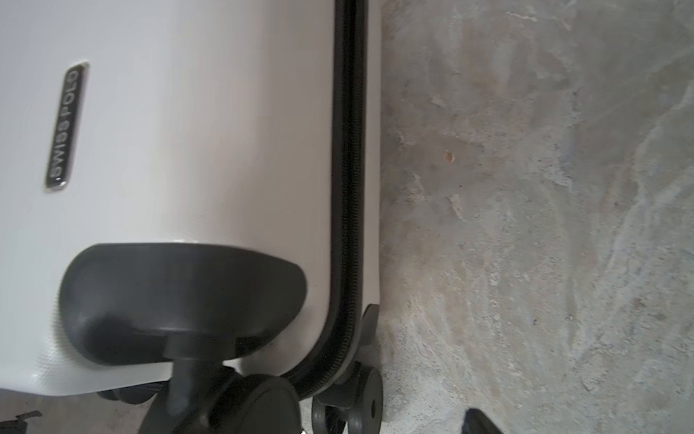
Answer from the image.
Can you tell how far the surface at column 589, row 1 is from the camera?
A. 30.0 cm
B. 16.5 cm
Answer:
A. 30.0 cm
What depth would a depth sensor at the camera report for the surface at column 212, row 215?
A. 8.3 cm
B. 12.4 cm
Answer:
B. 12.4 cm
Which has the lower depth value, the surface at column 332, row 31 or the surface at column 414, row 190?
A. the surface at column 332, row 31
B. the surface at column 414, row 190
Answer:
A. the surface at column 332, row 31
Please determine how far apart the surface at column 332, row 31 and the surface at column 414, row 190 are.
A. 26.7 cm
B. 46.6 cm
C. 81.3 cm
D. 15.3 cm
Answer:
D. 15.3 cm
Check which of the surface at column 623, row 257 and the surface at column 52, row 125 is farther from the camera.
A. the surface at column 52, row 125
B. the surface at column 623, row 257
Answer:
B. the surface at column 623, row 257
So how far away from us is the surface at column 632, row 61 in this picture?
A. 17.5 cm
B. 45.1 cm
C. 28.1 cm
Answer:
C. 28.1 cm
